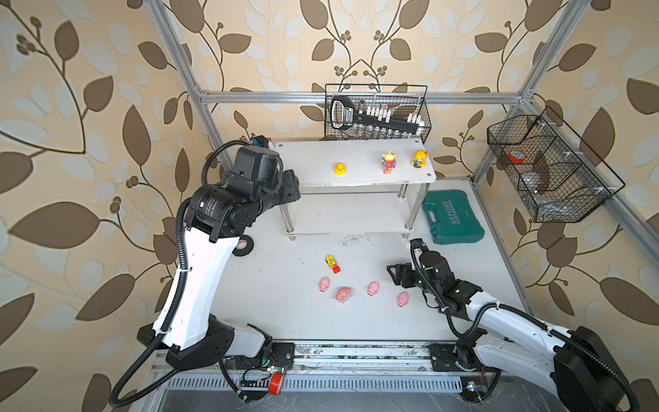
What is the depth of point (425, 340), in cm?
78.1
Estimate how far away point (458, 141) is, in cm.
109.5
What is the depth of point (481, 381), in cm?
70.3
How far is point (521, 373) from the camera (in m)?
0.531
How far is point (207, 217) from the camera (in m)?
0.363
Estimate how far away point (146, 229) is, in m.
0.717
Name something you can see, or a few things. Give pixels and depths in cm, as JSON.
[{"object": "yellow rubber duck", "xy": [339, 169], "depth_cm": 73.9}, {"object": "large pink pig toy", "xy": [342, 295], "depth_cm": 82.4}, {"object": "alien figure toy", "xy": [389, 163], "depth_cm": 71.7}, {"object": "yellow red toy car", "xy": [331, 260], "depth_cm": 93.0}, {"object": "yellow bear toy", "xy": [418, 160], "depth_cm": 76.0}, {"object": "red emergency button", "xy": [277, 380], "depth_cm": 67.6}]
